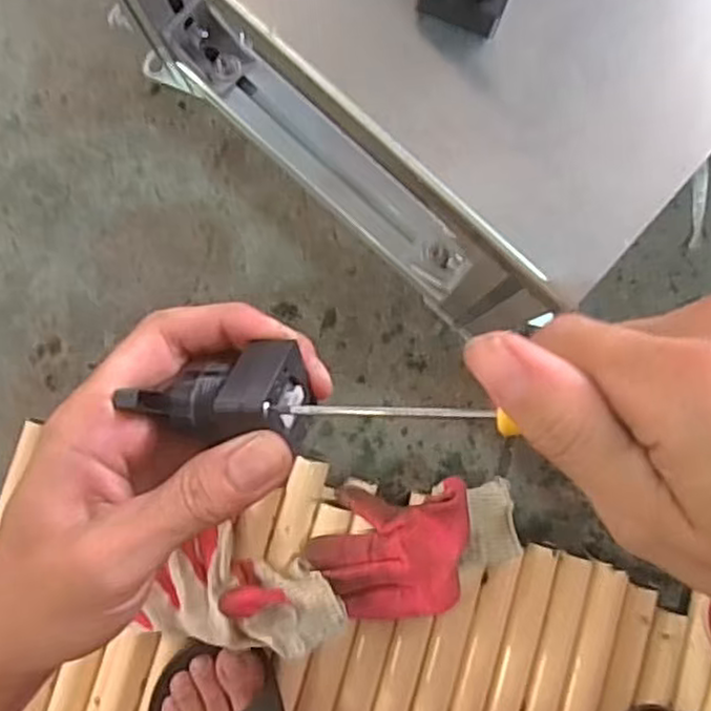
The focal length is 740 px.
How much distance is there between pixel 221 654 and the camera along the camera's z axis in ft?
1.765

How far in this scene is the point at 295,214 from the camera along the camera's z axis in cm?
62.1

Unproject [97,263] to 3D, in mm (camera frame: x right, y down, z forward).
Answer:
(-213, -77, 635)

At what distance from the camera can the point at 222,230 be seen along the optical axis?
628 millimetres

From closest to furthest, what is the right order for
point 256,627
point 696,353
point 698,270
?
1. point 696,353
2. point 256,627
3. point 698,270

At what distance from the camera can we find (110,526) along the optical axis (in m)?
0.229

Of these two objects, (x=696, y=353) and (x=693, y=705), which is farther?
(x=693, y=705)

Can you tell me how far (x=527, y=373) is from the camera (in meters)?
0.178

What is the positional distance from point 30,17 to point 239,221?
24.9cm

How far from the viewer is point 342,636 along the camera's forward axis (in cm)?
56.1

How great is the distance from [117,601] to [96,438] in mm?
50

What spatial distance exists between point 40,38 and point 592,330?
625 mm

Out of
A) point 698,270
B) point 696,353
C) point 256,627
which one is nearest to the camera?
point 696,353

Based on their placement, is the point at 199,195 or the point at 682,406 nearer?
the point at 682,406

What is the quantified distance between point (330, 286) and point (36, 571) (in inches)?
16.51

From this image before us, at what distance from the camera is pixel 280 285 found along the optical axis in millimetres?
625

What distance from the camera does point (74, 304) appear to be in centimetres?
63.1

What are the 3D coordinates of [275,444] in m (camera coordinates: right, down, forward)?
(-0.024, 0.028, 0.230)

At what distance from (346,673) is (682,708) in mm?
277

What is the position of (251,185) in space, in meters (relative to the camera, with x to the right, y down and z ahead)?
(-0.085, -0.141, 0.621)

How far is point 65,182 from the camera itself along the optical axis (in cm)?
64.1

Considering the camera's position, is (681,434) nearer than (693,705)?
Yes

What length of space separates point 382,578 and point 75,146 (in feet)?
1.428
